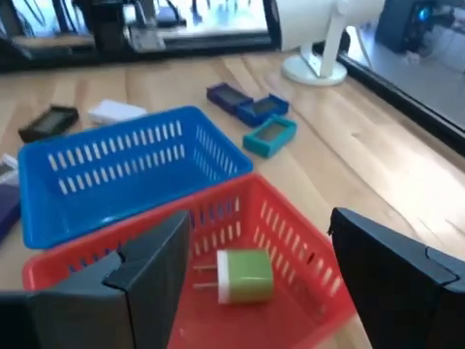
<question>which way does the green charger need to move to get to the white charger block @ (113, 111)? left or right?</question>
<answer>left</answer>
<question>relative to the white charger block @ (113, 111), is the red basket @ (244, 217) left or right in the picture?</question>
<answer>right</answer>
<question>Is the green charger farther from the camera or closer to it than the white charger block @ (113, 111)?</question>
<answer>closer</answer>
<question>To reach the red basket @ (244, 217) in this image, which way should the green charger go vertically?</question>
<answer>up</answer>
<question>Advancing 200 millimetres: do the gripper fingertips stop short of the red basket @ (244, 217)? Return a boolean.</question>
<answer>false</answer>
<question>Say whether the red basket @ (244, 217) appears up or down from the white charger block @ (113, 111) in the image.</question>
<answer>down</answer>
